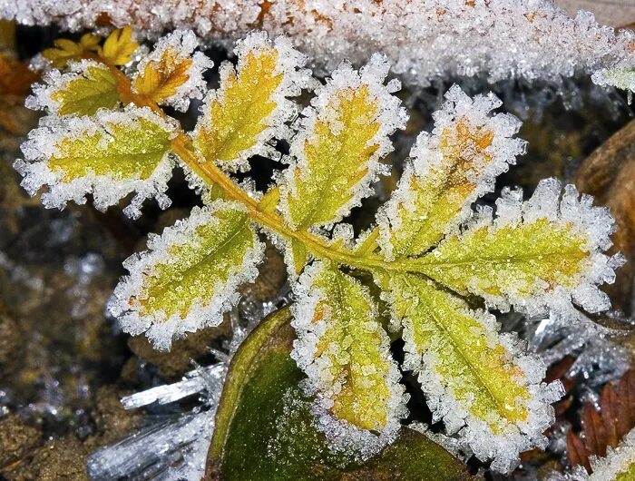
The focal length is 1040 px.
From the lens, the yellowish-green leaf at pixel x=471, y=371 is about 10.6 cm away.
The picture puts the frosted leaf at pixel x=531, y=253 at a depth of 10.7 cm.
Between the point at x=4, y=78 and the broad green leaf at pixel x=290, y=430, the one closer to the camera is the broad green leaf at pixel x=290, y=430.
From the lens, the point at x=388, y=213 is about 10.9 cm away.
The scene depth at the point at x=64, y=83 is 11.8 cm.
